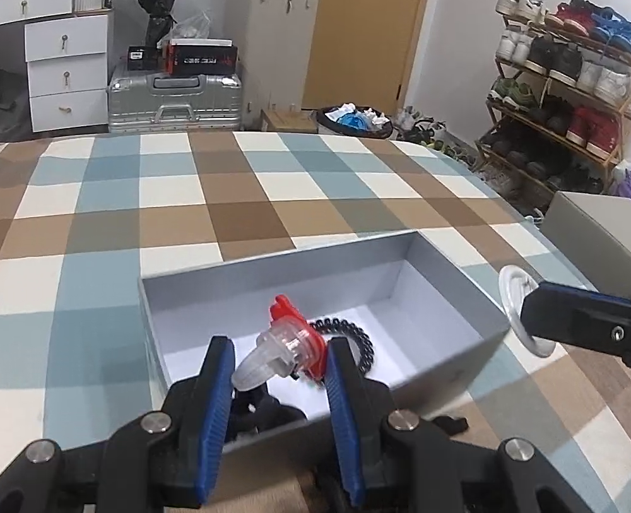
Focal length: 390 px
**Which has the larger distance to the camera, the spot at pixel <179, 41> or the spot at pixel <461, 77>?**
the spot at pixel <461, 77>

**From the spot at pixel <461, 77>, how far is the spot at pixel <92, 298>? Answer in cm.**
224.5cm

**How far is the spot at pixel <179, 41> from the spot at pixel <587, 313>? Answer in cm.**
137.2cm

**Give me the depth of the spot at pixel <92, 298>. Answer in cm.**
23.5cm

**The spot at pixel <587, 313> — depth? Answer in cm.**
11.1cm

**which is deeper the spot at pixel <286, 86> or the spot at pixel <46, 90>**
the spot at pixel <286, 86>

